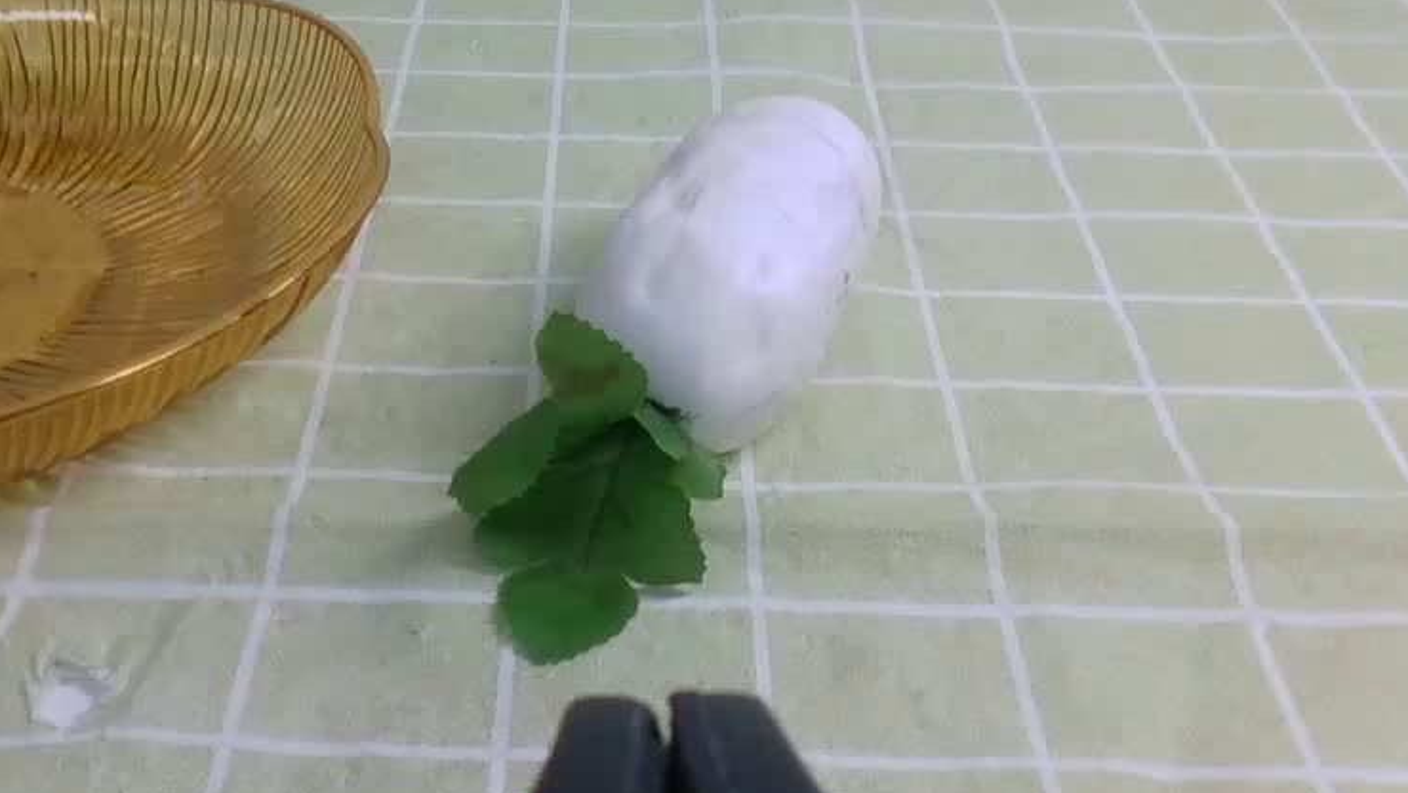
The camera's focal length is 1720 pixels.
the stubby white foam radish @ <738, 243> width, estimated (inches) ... 2
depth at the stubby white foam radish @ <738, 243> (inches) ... 14
